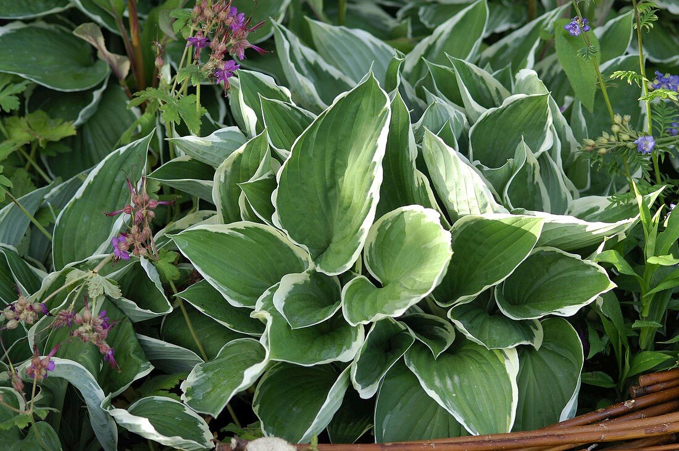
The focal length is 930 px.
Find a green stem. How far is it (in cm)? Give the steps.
Location: (29, 216)
Edges: (5, 192), (51, 240)
Size in pixels = sqrt((51 - 5)^2 + (240 - 192)^2) = 66 px
Physical size ≈ 6.1 cm
Depth = focal length * physical size / size in pixels = 930 * 6.1 / 66 = 86.0 cm
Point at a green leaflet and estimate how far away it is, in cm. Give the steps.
Location: (334, 179)
Edges: (317, 270), (370, 76)
Size in pixels = sqrt((370 - 317)^2 + (270 - 76)^2) = 201 px
Physical size ≈ 16.3 cm
Depth = focal length * physical size / size in pixels = 930 * 16.3 / 201 = 75.4 cm
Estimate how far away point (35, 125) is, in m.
0.967
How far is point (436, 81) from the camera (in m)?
0.923
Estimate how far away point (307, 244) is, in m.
0.763
